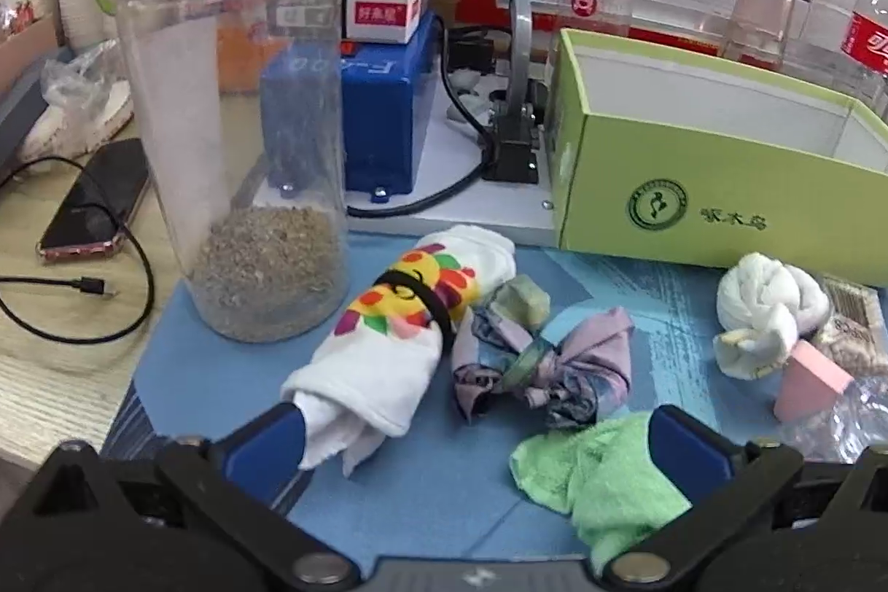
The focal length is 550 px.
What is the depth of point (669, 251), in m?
0.31
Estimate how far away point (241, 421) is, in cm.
22.8
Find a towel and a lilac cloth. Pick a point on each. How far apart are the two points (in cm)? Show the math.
Towel: at (359, 393), depth: about 19.5 cm
Lilac cloth: at (582, 380), depth: about 22.2 cm
Difference in the image plane: about 8.7 cm
Depth difference = 22.2 - 19.5 = 2.7 cm
Total distance = sqrt(difference in the image plane^2 + depth difference^2) = sqrt(8.7^2 + 2.7^2) = 9.1 cm
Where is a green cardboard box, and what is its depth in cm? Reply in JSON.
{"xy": [679, 156], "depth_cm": 26.8}
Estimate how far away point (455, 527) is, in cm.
20.5
